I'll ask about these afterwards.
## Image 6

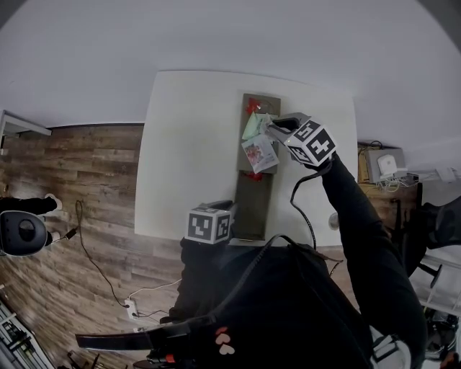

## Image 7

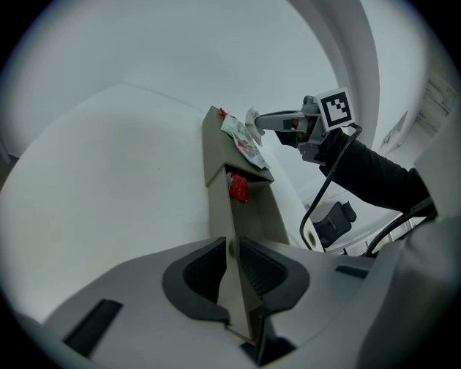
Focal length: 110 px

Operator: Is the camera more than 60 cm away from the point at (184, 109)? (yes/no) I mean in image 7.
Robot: no
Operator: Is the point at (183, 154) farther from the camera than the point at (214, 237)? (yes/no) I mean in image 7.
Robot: yes
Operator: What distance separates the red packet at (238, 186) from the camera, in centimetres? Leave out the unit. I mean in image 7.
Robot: 20.8
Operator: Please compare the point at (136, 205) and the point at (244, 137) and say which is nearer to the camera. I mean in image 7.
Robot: point at (136, 205)
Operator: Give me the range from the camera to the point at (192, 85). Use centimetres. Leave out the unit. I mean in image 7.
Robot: 30.3
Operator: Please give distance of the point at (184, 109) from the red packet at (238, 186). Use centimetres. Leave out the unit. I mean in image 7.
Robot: 32.9
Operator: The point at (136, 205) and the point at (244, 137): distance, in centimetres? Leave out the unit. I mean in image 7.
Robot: 22.3
